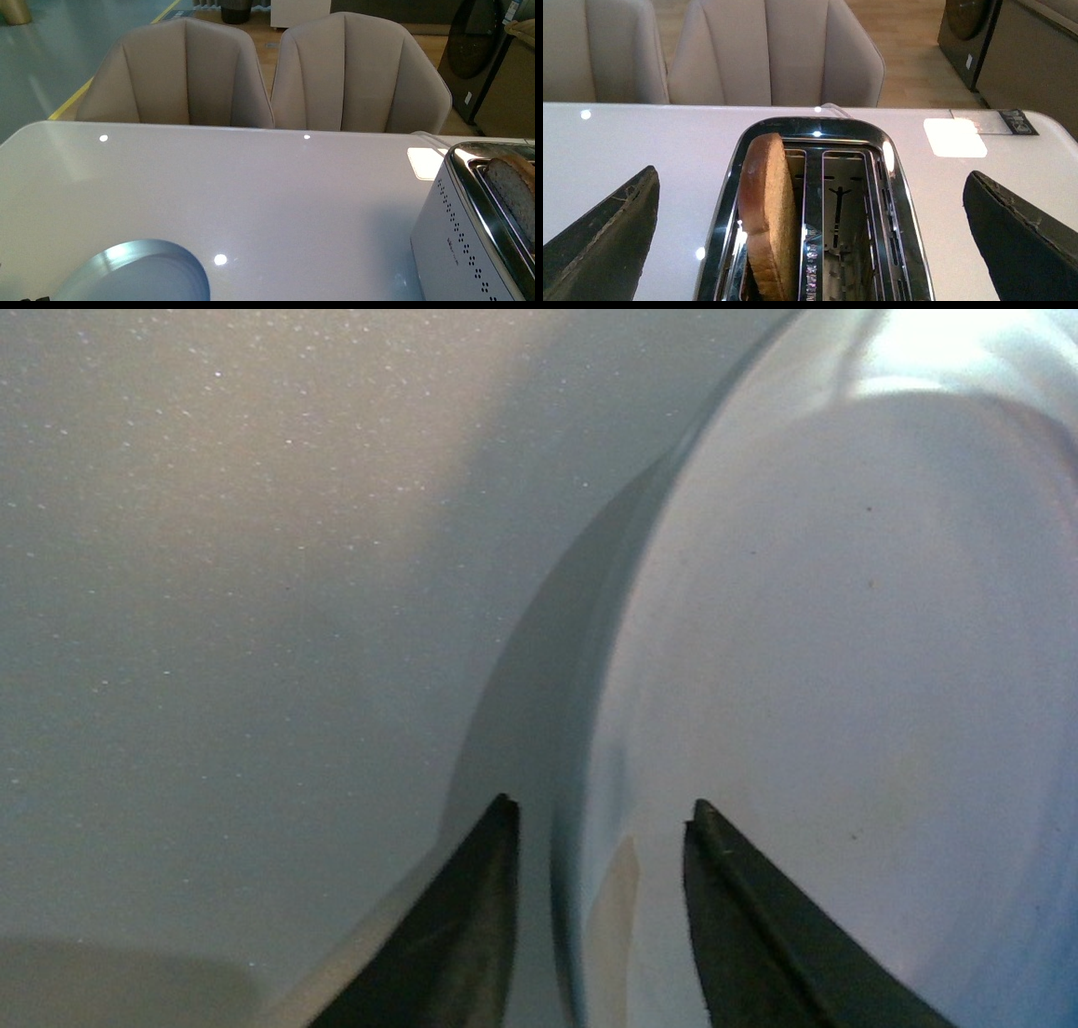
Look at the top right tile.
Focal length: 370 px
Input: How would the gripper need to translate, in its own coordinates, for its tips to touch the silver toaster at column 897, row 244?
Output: right 7.5 cm; down 15.1 cm; forward 9.9 cm
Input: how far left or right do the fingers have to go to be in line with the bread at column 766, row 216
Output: left 1.7 cm
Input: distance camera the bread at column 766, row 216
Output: roughly 24.5 cm
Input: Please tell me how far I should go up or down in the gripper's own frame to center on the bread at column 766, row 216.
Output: down 12.1 cm
